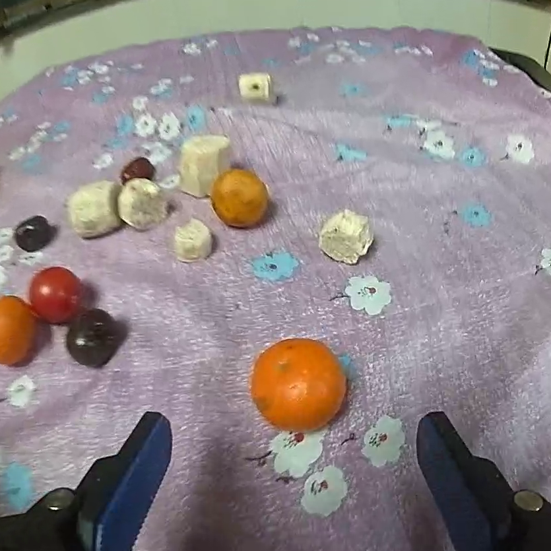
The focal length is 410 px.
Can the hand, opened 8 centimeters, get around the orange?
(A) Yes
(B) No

A

